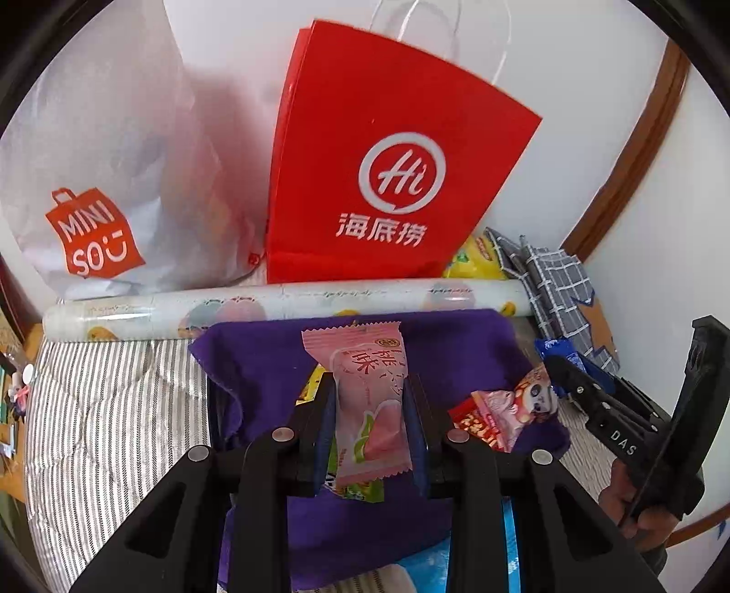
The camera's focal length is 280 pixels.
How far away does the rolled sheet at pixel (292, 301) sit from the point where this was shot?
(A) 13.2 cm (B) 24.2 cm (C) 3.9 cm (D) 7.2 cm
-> B
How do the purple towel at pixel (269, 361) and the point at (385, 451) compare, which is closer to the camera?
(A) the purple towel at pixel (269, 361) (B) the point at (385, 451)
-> B
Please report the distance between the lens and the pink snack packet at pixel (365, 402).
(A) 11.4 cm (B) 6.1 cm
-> A
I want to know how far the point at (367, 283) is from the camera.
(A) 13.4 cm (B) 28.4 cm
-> B
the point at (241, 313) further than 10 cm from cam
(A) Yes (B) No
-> A
